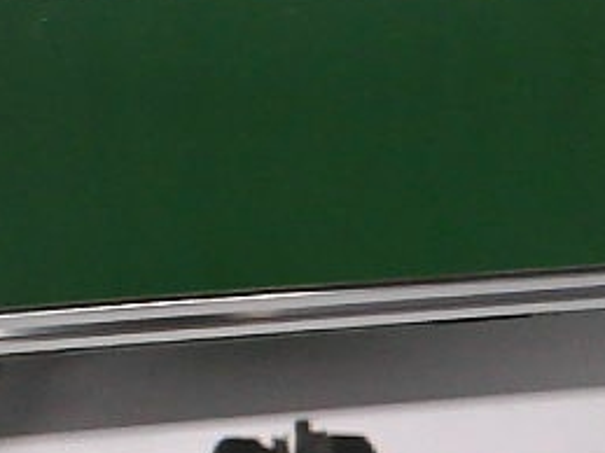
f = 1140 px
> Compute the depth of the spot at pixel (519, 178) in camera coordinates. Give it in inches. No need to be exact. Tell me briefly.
Somewhere near 15 inches.
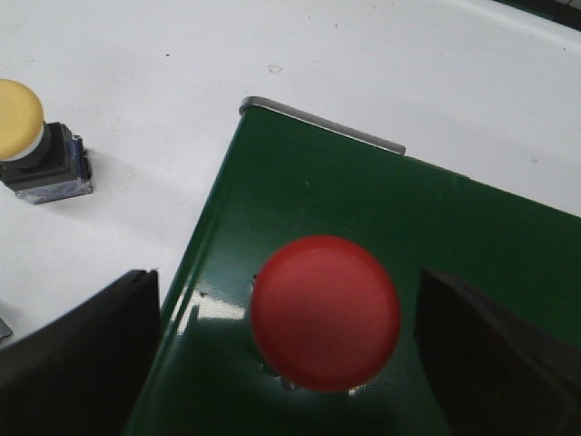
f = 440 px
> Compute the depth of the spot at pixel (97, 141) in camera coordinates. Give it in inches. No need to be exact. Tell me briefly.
Somewhere near 11 inches.
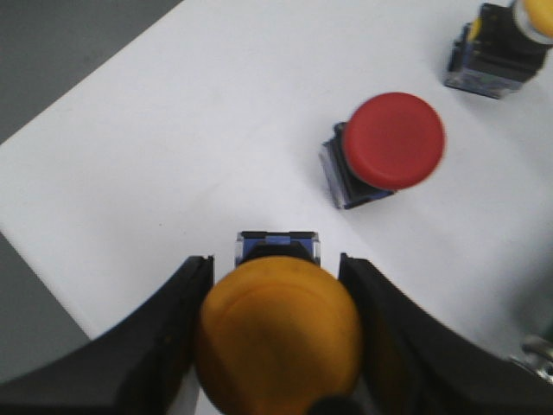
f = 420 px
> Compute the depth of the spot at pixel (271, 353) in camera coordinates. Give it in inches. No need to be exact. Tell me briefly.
Somewhere near 4 inches.
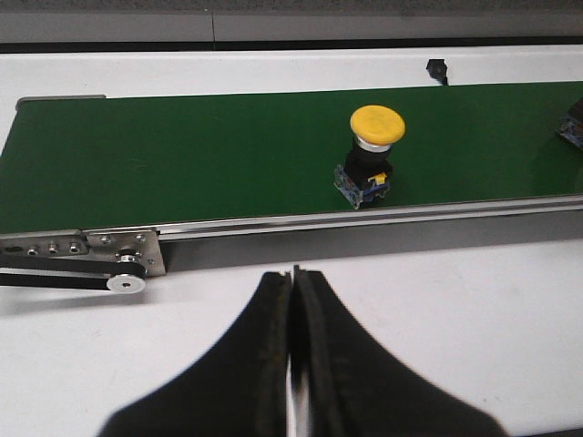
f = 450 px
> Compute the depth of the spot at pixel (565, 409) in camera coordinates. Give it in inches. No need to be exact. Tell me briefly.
Somewhere near 13 inches.
